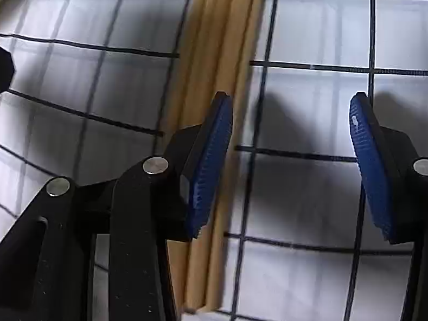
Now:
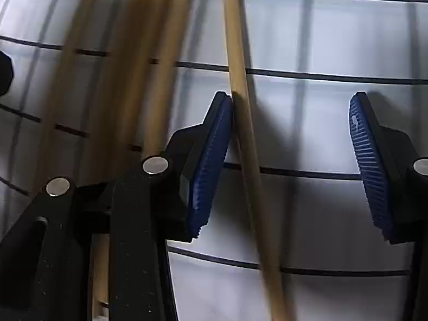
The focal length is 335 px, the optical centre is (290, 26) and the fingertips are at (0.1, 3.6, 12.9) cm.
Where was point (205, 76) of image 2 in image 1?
[280, 73]
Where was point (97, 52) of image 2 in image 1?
[169, 54]
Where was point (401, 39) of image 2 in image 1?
out of view
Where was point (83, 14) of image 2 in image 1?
[152, 18]
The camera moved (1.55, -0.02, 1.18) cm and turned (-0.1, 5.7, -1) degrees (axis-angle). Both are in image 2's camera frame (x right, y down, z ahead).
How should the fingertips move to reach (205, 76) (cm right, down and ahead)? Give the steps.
In image 1: (280, 73)
Lens distortion: small
Corrected for the turn = (280, 73) rotated by (0.1, -5.7, 1) degrees = (246, 72)
Parallax in x = 246 - 205 = 41 px
Pixels from centre = 246 - 290 = -44 px
Depth = (focal length · move right - pixels from centre · move ahead) / parallax = (335 · 1.55 - (-44) · 1.18) / 41 = (519.25 - (-51.92)) / 41 = 571.17 / 41 = 13.9 cm
Right of the camera ≈ -3.7 cm
Down from the camera ≈ 2.1 cm
Offset = (right, down, depth) - fingertips = (-3.7, 2.1, 13.9) - (0.1, 3.6, 12.9) = (-3.8, -1.5, 1.0) cm
Between the fingers? maybe
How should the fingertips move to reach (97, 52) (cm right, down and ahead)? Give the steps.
In image 1: (169, 54)
Lens distortion: too large to triangulate
Depth by eye ≈ 14.0 cm
Right of the camera ≈ -9.2 cm
Down from the camera ≈ 1.2 cm
Offset = (right, down, depth) - fingertips = (-9.2, 1.2, 14.0) - (0.1, 3.6, 12.9) = (-9.3, -2.4, 1.1) cm
Between the fingers? no
